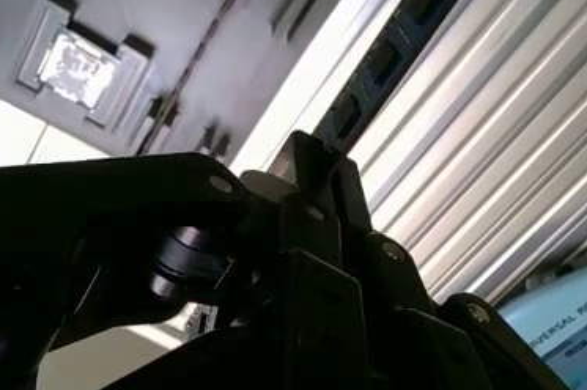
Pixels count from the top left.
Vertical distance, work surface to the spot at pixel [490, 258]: 0.0 cm
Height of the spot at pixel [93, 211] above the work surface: 27.5 cm
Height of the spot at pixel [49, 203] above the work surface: 27.7 cm
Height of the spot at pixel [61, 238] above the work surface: 28.3 cm
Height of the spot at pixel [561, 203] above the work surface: 0.0 cm
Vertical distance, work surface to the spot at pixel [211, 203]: 26.2 cm
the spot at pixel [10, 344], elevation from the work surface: 30.1 cm
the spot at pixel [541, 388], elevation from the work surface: 27.9 cm
